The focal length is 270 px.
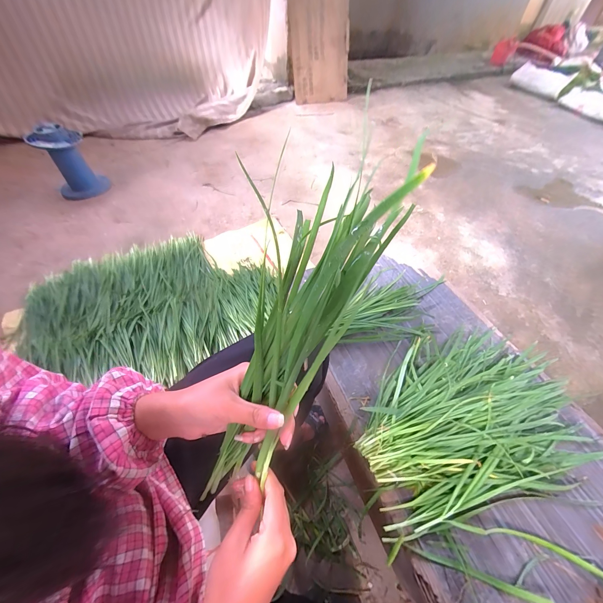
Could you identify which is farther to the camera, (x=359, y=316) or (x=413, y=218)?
(x=413, y=218)

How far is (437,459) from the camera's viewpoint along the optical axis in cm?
40.4

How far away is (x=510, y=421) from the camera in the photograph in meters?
0.456

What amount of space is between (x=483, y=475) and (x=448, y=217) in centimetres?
129.7

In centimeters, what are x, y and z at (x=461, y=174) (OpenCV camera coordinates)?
(100.2, -79.4, 171.0)

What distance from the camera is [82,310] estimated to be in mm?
896

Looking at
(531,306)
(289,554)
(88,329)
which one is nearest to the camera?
(289,554)

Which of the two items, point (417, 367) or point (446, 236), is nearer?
point (417, 367)

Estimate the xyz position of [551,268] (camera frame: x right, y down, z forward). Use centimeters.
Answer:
(107.6, -14.2, 117.6)

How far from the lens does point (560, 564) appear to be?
1.205 ft

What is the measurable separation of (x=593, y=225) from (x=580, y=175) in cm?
63.3

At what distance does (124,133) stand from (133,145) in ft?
0.453

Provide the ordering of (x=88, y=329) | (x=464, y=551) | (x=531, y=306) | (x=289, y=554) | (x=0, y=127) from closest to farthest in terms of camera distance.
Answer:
(x=289, y=554), (x=464, y=551), (x=88, y=329), (x=531, y=306), (x=0, y=127)

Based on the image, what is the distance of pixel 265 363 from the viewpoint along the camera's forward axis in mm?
231

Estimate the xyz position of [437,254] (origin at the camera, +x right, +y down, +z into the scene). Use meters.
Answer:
(0.604, -0.210, 1.217)

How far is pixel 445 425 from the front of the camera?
0.422 meters

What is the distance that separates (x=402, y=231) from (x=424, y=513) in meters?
1.160

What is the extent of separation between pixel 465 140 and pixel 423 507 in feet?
8.429

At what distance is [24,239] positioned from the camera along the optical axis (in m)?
1.247

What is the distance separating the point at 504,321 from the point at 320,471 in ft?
2.713

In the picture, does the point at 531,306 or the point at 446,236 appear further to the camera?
the point at 446,236

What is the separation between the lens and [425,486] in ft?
1.357

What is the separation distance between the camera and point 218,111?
227.2 cm
